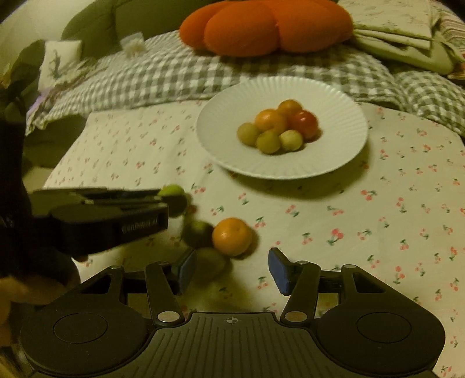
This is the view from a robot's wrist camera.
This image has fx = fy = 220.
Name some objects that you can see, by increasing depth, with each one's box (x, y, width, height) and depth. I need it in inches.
orange fruit: [212, 217, 41, 39]; 7.2 in
green fruit: [192, 247, 35, 37]; 7.2 in
green fruit: [181, 220, 33, 29]; 7.7 in
green fruit: [162, 195, 26, 22]; 8.0 in
green fruit: [157, 184, 28, 13]; 8.5 in
green fruit: [256, 130, 24, 24]; 9.1 in
red tomato: [288, 110, 30, 32]; 9.2 in
green fruit: [279, 130, 24, 21]; 9.2 in
white plate: [196, 77, 172, 103]; 9.2 in
orange fruit: [255, 109, 33, 26]; 9.5 in
green fruit: [237, 123, 23, 24]; 9.5 in
orange fruit: [277, 99, 26, 17]; 9.9 in
orange plush cushion: [179, 0, 174, 57]; 10.2 in

